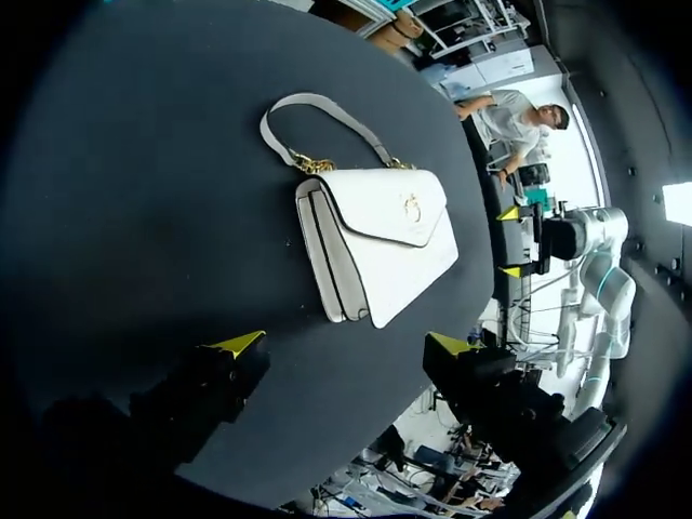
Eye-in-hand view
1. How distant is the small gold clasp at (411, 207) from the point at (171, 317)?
The distance of the point at (171, 317) from the small gold clasp at (411, 207) is about 23.7 cm.
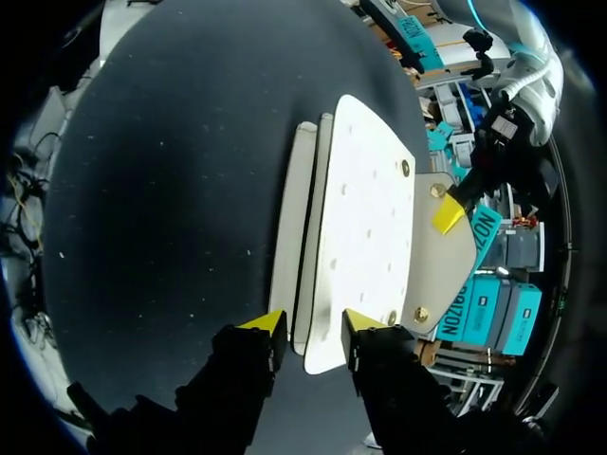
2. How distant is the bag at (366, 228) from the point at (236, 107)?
The distance of the point at (236, 107) from the bag at (366, 228) is about 13.8 cm.
